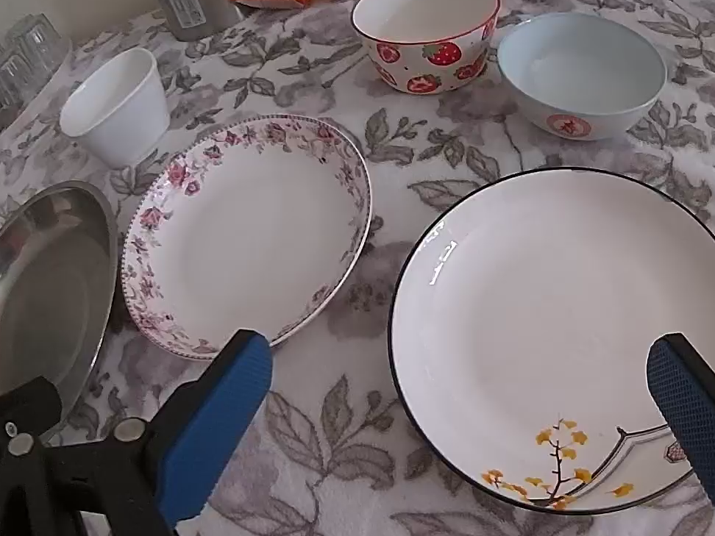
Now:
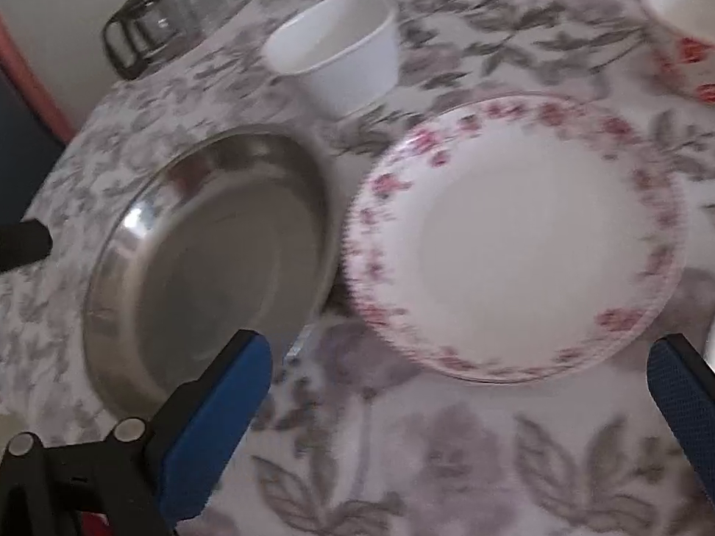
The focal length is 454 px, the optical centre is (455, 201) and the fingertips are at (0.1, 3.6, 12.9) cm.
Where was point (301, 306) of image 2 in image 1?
[105, 329]
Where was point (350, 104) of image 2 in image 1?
[130, 153]
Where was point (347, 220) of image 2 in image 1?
[123, 251]
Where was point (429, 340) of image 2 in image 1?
[188, 335]
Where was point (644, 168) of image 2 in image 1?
[346, 164]
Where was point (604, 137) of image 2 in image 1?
[316, 143]
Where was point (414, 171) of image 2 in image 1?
[173, 202]
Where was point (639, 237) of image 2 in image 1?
[347, 222]
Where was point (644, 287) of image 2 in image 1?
[344, 264]
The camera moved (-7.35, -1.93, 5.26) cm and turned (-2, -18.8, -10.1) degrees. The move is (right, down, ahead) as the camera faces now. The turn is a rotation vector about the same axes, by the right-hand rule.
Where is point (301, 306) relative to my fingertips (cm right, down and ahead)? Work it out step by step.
Match in image 1: (105, 329)
Lens distortion: too large to triangulate
Estimated depth ≈ 25.5 cm
Right of the camera ≈ -9.2 cm
Down from the camera ≈ 6.2 cm
From the fingertips = (right, down, depth) - fingertips = (-9.2, 6.2, 25.5) - (0.1, 3.6, 12.9) = (-9.3, 2.6, 12.6) cm
Would the fingertips close on that exact spot? no
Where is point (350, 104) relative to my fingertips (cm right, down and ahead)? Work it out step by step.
Match in image 1: (130, 153)
Lens distortion: too large to triangulate
Estimated depth ≈ 34.3 cm
Right of the camera ≈ -8.2 cm
Down from the camera ≈ -7.7 cm
From the fingertips = (right, down, depth) - fingertips = (-8.2, -7.7, 34.3) - (0.1, 3.6, 12.9) = (-8.3, -11.3, 21.4) cm
Would the fingertips close on that exact spot? no
